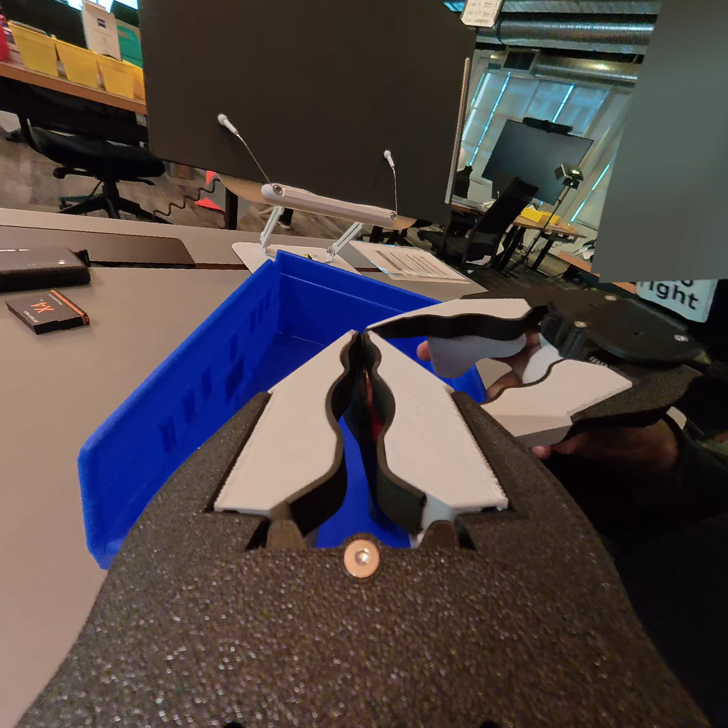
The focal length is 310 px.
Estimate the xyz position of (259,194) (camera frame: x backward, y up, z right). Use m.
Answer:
(-0.405, 0.225, -0.139)

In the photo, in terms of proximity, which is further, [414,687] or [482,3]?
[482,3]

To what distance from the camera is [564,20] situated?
4031 mm

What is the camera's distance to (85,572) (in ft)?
0.552

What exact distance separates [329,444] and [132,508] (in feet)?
0.480

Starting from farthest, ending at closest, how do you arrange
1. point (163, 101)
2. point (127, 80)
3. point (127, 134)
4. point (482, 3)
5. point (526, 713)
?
1. point (482, 3)
2. point (127, 134)
3. point (127, 80)
4. point (163, 101)
5. point (526, 713)

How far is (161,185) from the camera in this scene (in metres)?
2.875

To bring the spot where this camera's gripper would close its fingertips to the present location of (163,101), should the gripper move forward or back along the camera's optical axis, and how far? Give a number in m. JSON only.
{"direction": "forward", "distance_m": 0.178}

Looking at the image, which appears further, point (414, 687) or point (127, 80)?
point (127, 80)

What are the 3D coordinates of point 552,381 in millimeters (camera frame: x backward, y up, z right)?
(-137, -8, 85)

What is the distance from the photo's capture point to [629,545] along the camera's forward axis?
0.232 meters

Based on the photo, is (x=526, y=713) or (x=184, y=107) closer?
(x=526, y=713)

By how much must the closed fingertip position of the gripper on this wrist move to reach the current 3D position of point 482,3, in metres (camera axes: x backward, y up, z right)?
(-1.613, 2.067, 0.683)

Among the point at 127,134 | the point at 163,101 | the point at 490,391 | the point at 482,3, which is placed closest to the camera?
the point at 490,391

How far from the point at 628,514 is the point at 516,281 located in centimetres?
433.6

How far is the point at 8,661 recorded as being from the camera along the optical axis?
138 millimetres

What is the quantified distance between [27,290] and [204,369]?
0.283 m

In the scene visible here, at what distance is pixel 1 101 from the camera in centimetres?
112.0

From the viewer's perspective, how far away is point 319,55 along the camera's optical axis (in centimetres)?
39.3

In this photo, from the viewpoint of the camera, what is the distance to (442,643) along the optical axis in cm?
4.3

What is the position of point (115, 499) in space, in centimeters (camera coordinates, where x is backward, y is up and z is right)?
(-14.3, -6.4, -11.6)

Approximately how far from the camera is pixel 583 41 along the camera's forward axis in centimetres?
408.2

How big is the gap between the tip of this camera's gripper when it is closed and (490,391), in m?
0.138

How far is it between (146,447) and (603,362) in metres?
0.240

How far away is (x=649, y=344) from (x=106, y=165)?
225.7cm

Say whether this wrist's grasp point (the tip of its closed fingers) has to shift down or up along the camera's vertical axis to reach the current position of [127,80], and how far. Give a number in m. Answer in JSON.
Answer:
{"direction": "up", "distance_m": 1.083}

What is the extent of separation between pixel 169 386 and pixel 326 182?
39.0 cm
